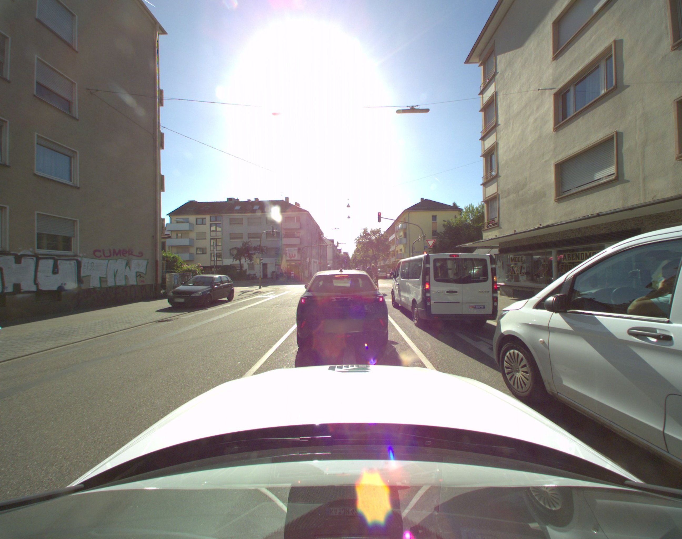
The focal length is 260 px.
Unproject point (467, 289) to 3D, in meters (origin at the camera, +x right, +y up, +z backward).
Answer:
(2.98, -0.52, -6.26)

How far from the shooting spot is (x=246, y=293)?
17683 millimetres

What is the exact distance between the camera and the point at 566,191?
986 centimetres

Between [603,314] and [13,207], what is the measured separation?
47.9 feet

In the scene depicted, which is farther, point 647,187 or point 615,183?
point 615,183

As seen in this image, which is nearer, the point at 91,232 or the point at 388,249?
the point at 91,232

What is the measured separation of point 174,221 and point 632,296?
190ft

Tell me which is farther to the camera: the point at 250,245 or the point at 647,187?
the point at 250,245

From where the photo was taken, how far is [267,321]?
791 cm

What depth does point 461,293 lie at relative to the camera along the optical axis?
6252 millimetres

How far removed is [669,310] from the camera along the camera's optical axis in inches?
65.7

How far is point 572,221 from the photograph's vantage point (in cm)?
824

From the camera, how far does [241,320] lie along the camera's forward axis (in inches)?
327

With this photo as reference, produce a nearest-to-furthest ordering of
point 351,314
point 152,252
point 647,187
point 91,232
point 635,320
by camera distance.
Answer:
point 635,320
point 351,314
point 647,187
point 91,232
point 152,252

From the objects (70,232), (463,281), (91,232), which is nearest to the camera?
(463,281)

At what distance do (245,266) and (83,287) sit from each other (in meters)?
37.7

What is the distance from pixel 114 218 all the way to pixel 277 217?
3636 centimetres

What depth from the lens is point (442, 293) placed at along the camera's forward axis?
6.25 meters

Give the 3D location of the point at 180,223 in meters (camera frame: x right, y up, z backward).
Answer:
(-29.92, 7.88, -46.30)

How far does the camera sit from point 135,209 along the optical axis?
13.2m

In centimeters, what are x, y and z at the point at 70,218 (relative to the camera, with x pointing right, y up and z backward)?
(-1085, 194, -1006)

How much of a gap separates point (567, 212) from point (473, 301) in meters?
6.78

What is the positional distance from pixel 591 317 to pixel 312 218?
171ft
